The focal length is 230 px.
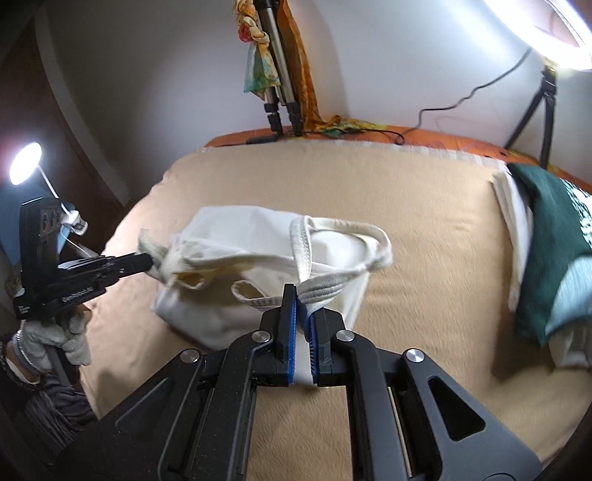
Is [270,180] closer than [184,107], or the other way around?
[270,180]

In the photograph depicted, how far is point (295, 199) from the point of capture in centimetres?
28.9

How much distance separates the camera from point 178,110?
1.906ft

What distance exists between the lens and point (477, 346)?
123mm

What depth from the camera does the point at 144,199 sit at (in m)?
0.447

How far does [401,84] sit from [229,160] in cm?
35.9

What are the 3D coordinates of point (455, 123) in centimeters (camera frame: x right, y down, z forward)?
(29.3, -20.4, 31.1)

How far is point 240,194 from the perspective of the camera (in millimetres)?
330

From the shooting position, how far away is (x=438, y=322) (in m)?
0.150

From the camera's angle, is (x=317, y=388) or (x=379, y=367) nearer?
(x=379, y=367)

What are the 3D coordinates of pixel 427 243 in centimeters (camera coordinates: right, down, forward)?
(12.9, 1.0, 20.1)

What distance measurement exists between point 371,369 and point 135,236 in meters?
0.438

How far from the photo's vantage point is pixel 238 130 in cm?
56.2

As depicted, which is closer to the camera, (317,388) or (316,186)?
(317,388)

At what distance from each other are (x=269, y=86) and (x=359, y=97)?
6.80 inches

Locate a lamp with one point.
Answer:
[26, 167]

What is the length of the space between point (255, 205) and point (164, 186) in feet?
0.979

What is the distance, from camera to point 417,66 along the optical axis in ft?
0.879
